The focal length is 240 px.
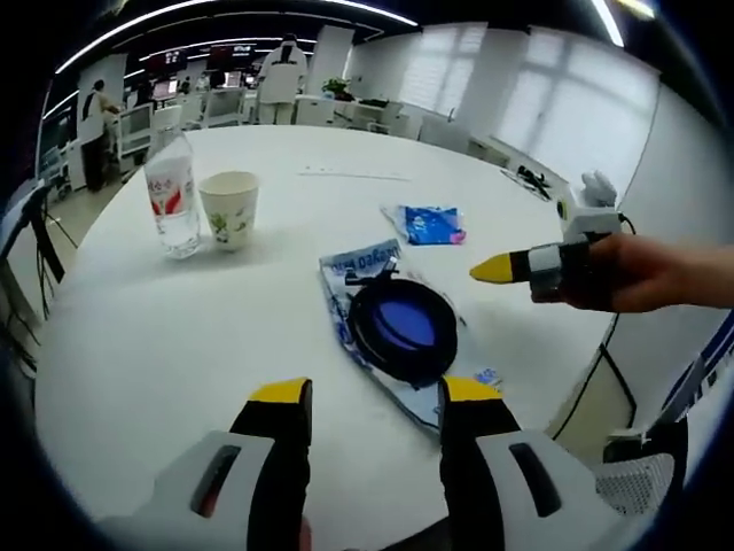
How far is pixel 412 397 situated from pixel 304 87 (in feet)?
18.48

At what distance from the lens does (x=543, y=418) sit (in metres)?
0.19

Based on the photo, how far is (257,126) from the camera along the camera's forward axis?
739 mm

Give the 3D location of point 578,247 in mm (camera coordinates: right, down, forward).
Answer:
(188, -26, 168)

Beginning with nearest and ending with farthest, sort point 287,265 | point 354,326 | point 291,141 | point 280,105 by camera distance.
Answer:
point 354,326, point 287,265, point 291,141, point 280,105

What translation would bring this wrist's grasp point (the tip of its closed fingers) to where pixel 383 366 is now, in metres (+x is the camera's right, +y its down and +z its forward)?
(0.009, 0.025, 0.068)

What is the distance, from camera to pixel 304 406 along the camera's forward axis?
0.08m

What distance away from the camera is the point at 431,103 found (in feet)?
9.80

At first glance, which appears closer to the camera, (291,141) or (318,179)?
(318,179)

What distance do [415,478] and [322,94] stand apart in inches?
148.41

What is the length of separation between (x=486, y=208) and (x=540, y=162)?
212.8 cm

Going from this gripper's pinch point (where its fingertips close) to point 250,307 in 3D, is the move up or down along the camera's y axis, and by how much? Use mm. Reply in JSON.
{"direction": "up", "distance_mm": 20}

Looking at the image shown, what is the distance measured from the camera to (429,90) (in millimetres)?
2951

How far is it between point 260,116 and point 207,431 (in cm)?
280.1

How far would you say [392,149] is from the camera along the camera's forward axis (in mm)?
801

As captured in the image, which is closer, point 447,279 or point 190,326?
point 190,326

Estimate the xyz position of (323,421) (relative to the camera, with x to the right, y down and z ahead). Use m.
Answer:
(-0.040, 0.110, 0.158)

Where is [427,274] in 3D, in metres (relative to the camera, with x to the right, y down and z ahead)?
(0.067, -0.001, 0.318)

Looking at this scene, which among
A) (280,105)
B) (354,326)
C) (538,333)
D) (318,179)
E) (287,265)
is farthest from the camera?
(280,105)

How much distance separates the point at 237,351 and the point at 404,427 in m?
0.15

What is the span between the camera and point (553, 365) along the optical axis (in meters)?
0.25

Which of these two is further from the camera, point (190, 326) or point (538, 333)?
point (538, 333)

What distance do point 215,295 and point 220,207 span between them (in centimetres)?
9.1

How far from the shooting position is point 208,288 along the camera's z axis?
0.21 meters

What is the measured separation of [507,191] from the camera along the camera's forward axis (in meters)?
0.89

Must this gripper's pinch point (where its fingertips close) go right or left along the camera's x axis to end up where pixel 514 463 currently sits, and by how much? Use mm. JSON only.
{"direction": "right", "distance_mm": 40}

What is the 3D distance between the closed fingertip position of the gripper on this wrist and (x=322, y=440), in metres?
0.08
